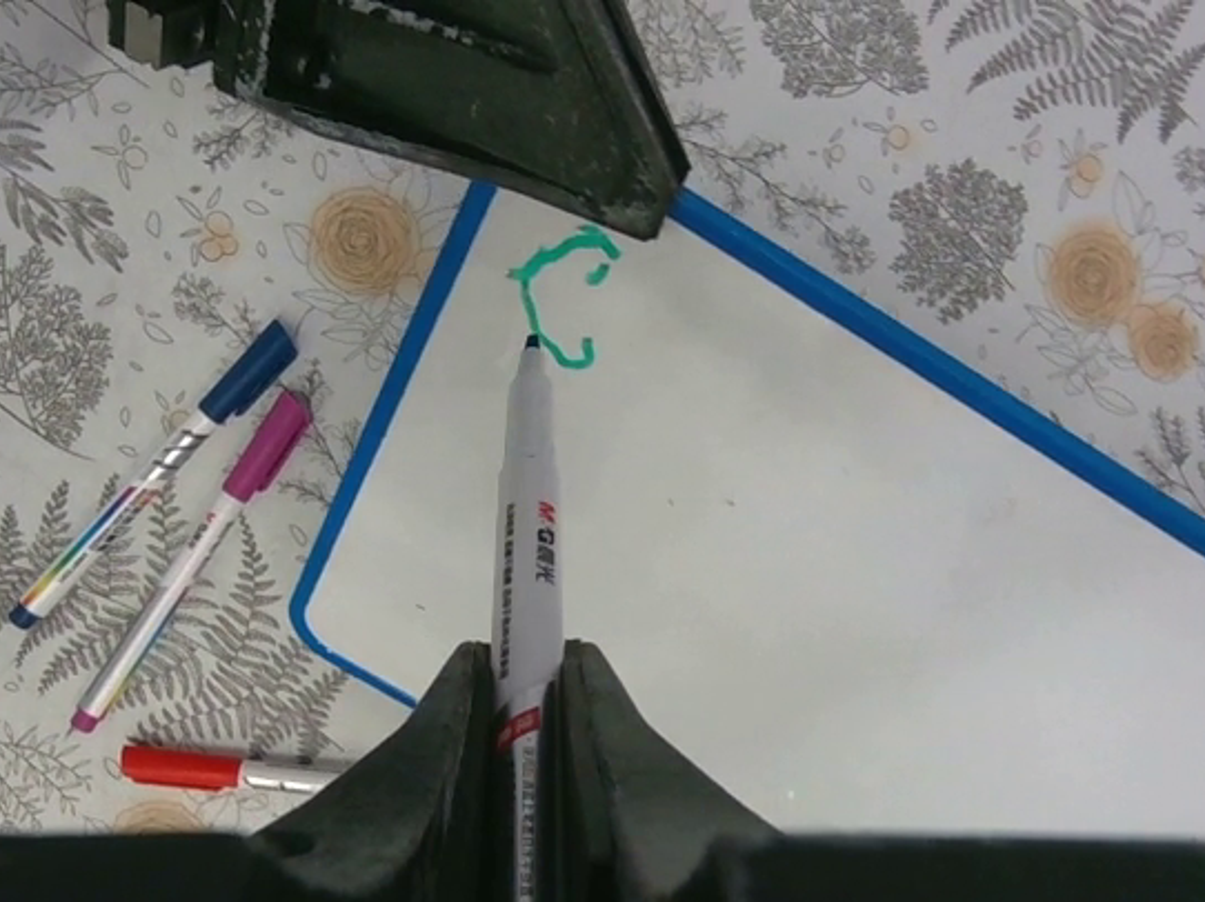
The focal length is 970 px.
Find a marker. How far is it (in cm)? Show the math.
Location: (270, 354)
Edge pixels: (21, 628), (288, 333)
Apparent size = √((288 − 21)² + (628 − 333)²) = 398 px
True size ≈ 14.0 cm
Depth = focal length × true size / apparent size = 970 × 14.0 / 398 = 34.1 cm
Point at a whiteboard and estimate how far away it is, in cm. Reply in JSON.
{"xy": [943, 654], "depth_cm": 26.1}
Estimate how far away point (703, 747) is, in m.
0.31
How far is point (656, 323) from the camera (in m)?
0.21
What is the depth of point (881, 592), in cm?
25.1
